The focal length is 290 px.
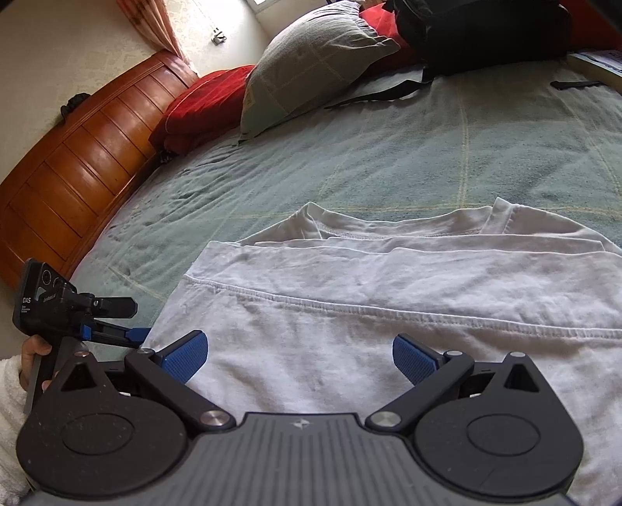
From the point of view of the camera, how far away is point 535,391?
0.056 metres

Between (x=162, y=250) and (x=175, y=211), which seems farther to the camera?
(x=175, y=211)

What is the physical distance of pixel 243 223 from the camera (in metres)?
0.376

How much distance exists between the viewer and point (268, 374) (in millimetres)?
195

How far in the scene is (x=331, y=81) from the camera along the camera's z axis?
52.3 cm

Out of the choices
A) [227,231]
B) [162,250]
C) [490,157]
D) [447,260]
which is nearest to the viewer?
[447,260]

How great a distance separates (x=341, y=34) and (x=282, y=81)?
0.589 feet

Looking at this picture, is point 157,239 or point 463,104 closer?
point 463,104

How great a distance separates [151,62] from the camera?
1163 mm

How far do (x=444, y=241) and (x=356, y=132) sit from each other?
27.5 cm

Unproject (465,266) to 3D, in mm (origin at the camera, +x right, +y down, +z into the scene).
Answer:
(106, 0, 166)

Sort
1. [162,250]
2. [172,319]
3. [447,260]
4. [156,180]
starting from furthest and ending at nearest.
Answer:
[156,180] > [162,250] > [172,319] > [447,260]

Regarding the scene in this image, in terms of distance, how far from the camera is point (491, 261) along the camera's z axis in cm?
15.7

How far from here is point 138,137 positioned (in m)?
1.160

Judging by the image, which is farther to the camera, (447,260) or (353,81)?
(353,81)

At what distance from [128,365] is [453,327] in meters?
0.157

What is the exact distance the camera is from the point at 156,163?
1.230 meters

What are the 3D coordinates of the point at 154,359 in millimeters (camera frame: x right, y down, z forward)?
(-51, 33, 90)

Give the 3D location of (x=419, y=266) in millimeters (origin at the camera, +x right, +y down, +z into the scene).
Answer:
(81, 0, 188)

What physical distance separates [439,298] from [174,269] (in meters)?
0.357

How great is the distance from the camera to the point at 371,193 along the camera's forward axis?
276 mm

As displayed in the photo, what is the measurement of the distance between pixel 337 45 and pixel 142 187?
1.014 metres

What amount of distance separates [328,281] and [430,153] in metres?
0.184
